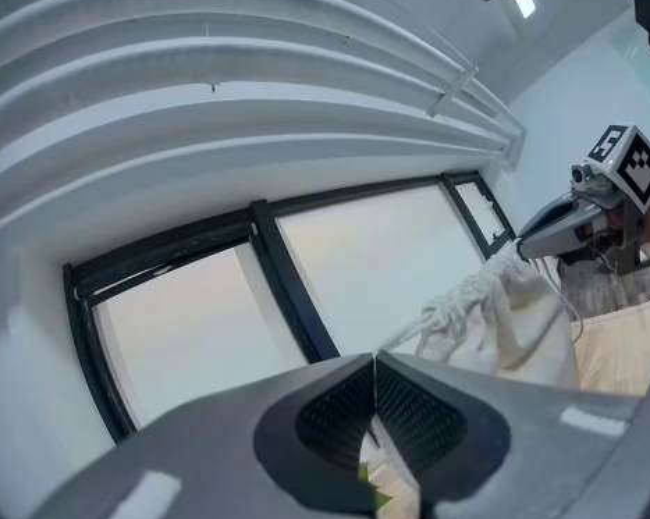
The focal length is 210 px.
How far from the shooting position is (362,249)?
1165mm

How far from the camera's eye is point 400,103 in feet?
2.953

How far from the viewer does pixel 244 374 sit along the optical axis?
0.783m

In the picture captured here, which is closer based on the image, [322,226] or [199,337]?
[199,337]

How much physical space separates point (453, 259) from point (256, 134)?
4.912ft

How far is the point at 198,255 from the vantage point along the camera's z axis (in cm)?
85.9

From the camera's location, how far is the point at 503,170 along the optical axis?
1792mm

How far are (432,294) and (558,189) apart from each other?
2532 millimetres

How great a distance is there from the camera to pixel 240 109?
0.704 metres

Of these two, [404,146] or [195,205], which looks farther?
[404,146]

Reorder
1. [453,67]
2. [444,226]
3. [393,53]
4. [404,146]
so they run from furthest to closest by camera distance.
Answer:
[444,226] > [404,146] > [453,67] > [393,53]

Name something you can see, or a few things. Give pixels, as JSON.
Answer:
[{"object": "gathered bag", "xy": [519, 323]}]

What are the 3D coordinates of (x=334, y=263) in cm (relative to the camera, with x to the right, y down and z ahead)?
(4.9, 2.2, 108.3)

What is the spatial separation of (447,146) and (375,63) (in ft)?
3.472

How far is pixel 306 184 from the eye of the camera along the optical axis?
3.336ft

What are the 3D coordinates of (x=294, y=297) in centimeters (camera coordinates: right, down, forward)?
(-12.8, 15.5, 87.9)

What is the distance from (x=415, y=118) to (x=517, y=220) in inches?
71.63

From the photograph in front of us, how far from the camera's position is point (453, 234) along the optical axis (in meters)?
1.505
